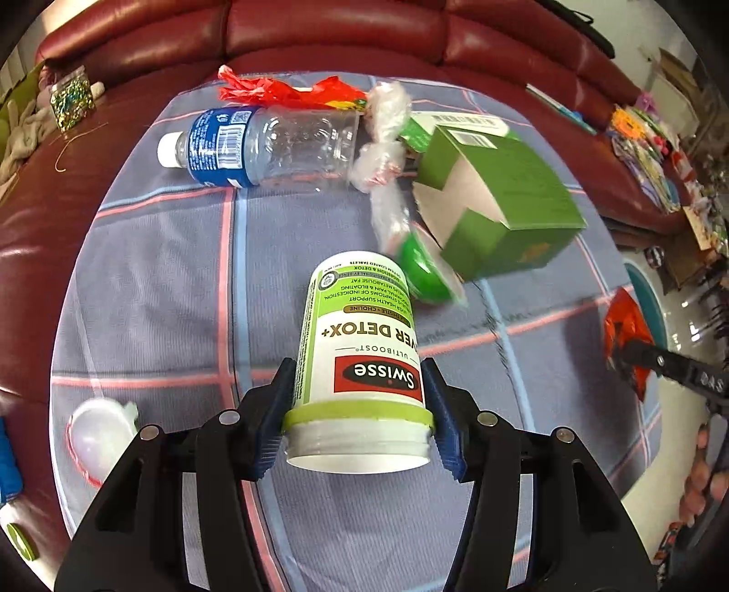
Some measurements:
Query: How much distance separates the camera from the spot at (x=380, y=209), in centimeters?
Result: 17.4
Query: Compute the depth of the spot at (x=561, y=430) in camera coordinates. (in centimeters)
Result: 6.2
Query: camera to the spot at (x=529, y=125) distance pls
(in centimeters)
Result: 35.1
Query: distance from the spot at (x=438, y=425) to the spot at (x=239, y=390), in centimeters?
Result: 10.3
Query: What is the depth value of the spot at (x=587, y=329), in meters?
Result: 0.183
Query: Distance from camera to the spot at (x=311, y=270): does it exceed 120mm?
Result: yes
